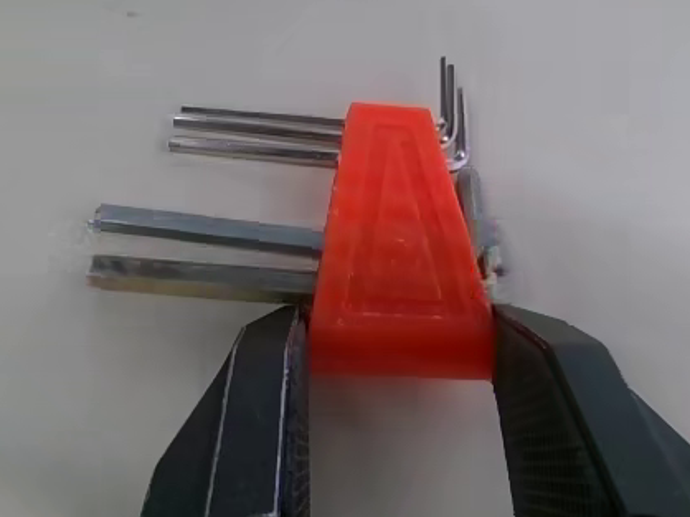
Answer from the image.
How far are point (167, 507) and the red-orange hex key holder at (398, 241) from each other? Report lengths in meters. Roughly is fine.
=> They're about 0.05 m apart.
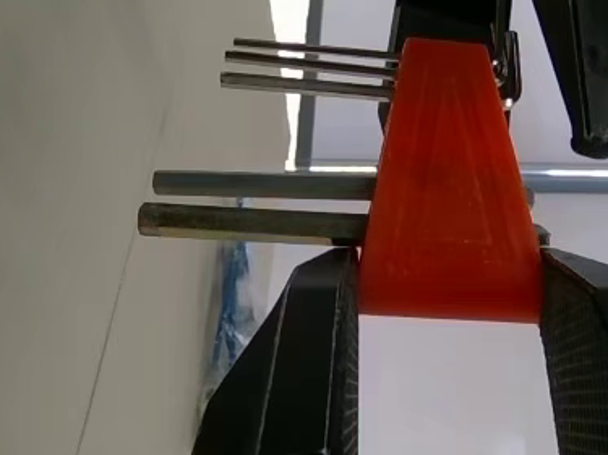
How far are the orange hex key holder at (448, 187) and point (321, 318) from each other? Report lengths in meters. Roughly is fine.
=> They're about 0.04 m apart.
